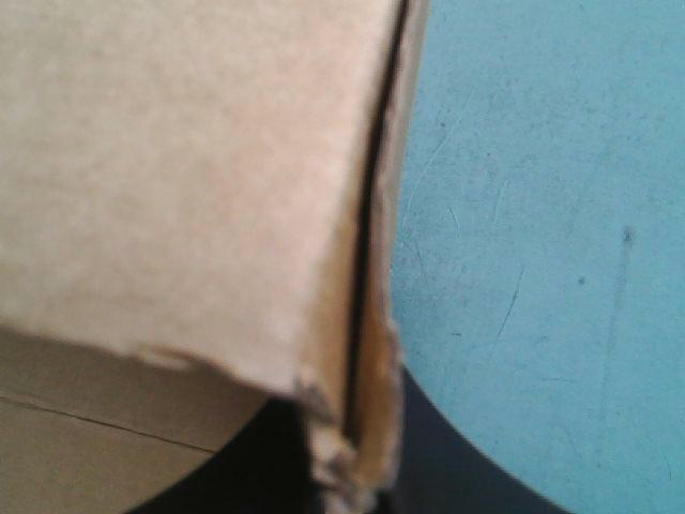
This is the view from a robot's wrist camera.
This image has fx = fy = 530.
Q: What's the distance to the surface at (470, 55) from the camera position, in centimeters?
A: 31.9
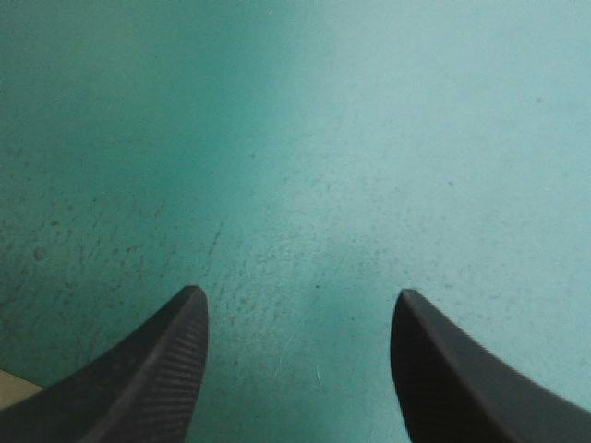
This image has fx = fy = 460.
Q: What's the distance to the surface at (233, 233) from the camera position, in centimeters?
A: 32.5
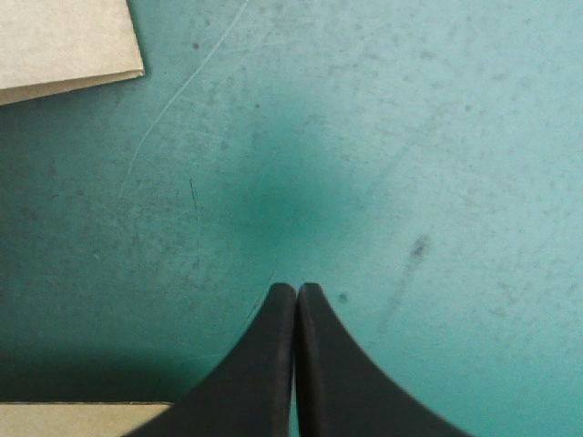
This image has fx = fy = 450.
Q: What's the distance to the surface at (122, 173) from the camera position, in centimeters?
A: 17.7
